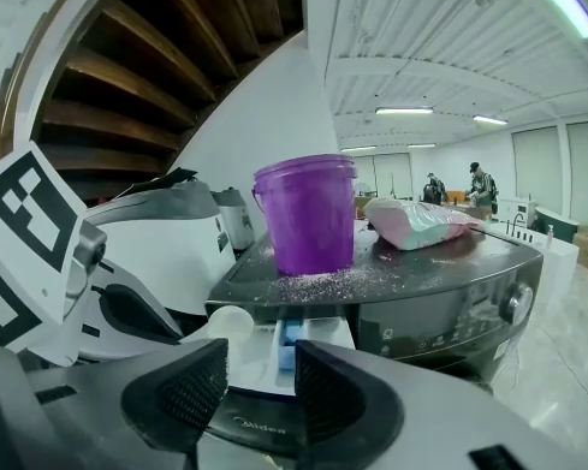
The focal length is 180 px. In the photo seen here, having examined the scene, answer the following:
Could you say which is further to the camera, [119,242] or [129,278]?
[119,242]

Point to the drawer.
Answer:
(291, 340)

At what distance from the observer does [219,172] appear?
5.084ft

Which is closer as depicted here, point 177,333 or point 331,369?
point 331,369

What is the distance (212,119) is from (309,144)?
906 millimetres

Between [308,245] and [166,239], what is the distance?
0.355 m

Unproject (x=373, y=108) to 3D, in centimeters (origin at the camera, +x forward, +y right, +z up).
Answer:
(342.9, 174.0, 265.4)

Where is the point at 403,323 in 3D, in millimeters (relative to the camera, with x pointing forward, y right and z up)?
(200, 140, -106)

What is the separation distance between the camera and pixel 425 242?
312 millimetres

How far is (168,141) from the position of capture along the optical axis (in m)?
1.296

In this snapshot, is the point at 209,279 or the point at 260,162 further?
the point at 260,162

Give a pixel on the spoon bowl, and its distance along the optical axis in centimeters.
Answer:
(219, 325), 15.3 centimeters

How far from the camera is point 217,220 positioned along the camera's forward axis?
0.626m

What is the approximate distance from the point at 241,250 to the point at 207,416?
3.814ft

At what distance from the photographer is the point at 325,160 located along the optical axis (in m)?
0.236

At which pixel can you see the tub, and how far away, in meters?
(307, 214), 0.254 meters

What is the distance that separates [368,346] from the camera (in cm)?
20.8

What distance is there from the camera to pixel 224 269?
576mm

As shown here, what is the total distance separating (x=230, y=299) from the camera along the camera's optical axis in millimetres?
225

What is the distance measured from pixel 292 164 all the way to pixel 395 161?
21.663 feet
